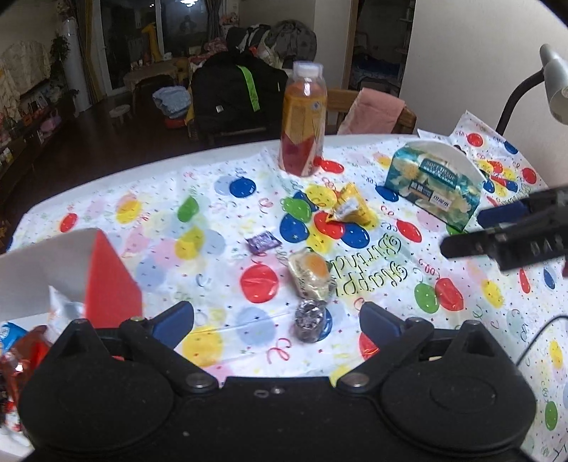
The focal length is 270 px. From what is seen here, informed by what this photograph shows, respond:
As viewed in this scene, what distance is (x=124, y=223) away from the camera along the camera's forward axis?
0.353m

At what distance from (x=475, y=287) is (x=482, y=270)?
0.135ft

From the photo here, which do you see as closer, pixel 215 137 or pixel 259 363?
pixel 259 363

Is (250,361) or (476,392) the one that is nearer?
(476,392)

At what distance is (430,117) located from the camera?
88.1 centimetres

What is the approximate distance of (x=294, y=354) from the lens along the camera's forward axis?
0.788 ft

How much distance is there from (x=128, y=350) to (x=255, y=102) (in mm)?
1865

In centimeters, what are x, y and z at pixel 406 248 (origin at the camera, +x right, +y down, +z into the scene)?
(17.3, 0.8, 33.3)

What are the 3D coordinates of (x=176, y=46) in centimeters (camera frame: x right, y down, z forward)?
(-171.3, -327.5, 328.7)

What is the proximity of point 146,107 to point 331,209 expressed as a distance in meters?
3.262

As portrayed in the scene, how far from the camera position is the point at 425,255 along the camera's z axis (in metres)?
0.324

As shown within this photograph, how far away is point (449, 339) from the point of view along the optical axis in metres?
0.075

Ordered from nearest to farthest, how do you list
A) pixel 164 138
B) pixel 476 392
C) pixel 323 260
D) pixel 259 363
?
pixel 476 392, pixel 259 363, pixel 323 260, pixel 164 138

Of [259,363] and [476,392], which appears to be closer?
[476,392]

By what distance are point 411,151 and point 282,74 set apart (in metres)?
1.566

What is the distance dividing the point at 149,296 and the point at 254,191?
222 millimetres

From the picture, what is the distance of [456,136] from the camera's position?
0.562 m

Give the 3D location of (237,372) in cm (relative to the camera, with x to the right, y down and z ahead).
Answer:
(-3.9, 12.2, 22.5)

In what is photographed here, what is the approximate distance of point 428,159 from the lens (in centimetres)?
35.5

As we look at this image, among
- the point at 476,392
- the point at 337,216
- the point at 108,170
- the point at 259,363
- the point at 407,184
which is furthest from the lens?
the point at 108,170

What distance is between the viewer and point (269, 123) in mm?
1789

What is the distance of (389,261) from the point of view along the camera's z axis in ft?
1.048

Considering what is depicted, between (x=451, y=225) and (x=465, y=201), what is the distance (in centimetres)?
5.4
